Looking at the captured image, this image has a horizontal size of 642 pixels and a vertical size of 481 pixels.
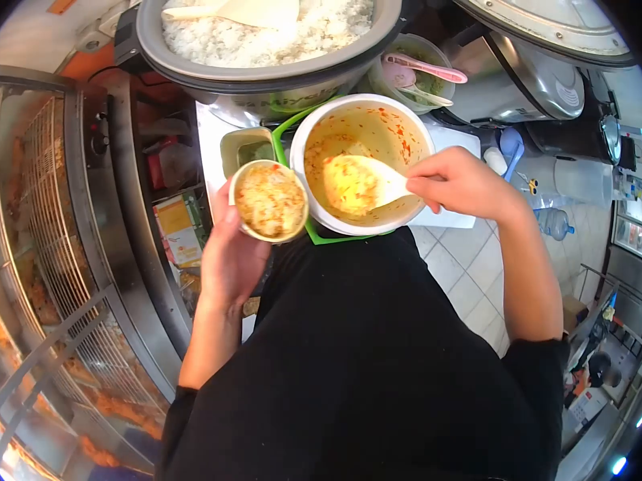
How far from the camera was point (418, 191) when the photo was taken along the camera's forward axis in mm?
265

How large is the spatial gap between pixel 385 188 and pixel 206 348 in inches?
12.63

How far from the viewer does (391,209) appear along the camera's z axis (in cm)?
40.5

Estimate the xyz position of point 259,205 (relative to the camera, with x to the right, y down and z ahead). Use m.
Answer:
(-0.064, -0.037, 0.254)

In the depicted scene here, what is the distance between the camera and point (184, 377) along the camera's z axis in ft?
1.026

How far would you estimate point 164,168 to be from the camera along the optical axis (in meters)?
1.034

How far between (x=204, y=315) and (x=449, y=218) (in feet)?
2.317

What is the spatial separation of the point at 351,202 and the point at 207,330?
0.813 ft

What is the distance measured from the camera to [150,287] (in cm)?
56.8

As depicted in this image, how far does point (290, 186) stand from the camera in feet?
0.919

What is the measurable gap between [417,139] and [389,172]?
0.413ft

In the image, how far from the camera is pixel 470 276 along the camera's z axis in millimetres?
1733

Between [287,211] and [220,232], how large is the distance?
77mm

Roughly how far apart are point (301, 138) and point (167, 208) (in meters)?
1.057

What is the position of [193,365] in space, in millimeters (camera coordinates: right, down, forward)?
(-194, 192, 305)

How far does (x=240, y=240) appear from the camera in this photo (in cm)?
27.3

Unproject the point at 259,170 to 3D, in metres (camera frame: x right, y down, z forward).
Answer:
(-0.070, -0.081, 0.271)

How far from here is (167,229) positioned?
109.1 centimetres
